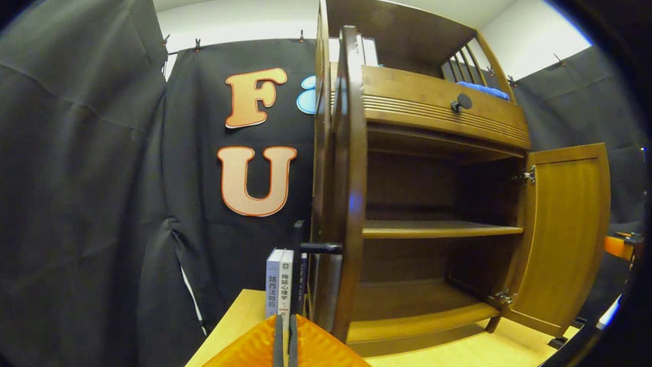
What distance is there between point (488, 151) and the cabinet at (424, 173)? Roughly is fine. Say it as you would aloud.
Thirty centimetres.

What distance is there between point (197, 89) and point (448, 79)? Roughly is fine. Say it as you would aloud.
One hundred ten centimetres.

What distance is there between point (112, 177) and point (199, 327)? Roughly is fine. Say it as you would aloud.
Ninety-eight centimetres.

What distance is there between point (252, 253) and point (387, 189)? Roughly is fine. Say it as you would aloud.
Sixty-five centimetres.

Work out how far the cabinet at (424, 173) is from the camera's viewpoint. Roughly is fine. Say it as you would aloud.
Seventy-five centimetres.

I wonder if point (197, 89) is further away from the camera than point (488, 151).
Yes.

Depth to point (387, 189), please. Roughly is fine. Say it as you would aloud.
Seventy-three centimetres.

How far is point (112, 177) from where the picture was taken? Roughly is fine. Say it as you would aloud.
Fifty-nine centimetres.

